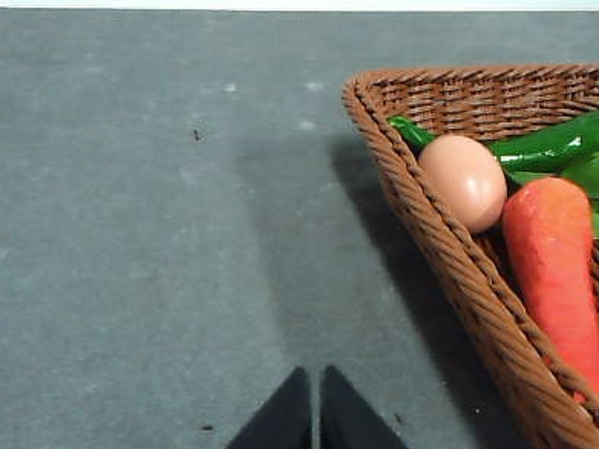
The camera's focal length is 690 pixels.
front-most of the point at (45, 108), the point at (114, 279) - the point at (114, 279)
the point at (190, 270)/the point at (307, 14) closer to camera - the point at (190, 270)
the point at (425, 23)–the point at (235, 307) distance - 47.8 cm
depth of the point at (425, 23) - 70.7 cm
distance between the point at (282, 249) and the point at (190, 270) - 5.0 cm
